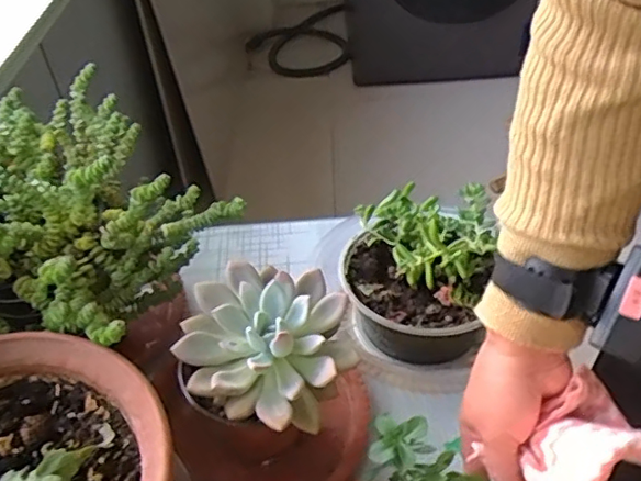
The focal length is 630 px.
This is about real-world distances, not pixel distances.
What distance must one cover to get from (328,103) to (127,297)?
1.466 meters

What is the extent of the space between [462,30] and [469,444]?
1.474m

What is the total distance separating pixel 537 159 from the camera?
394 mm

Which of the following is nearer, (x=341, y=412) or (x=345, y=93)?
(x=341, y=412)

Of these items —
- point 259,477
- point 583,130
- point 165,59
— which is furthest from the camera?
point 165,59

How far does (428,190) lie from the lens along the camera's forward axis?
69.70 inches

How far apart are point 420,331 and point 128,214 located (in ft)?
0.932

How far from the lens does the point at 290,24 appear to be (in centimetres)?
222.0

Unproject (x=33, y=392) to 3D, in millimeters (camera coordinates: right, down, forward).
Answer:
(-221, 117, 469)

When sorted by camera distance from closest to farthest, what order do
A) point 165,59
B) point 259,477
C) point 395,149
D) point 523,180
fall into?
point 523,180
point 259,477
point 165,59
point 395,149

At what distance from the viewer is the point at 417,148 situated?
1791mm

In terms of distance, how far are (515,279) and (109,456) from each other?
0.981ft

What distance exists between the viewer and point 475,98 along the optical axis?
1.777m

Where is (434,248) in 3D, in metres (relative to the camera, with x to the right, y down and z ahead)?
(0.109, 0.008, 0.619)

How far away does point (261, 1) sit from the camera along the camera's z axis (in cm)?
225.0

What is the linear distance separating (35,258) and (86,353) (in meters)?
0.121

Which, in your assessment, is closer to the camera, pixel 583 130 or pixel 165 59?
pixel 583 130

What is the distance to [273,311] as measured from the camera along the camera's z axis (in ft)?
1.569

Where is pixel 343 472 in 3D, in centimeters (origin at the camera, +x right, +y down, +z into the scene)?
(1.9, 19.8, 54.2)

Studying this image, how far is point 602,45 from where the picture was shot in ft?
1.163

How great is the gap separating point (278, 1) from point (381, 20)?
21.86 inches

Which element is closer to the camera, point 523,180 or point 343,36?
point 523,180

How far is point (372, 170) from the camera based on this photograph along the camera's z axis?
180.0 centimetres
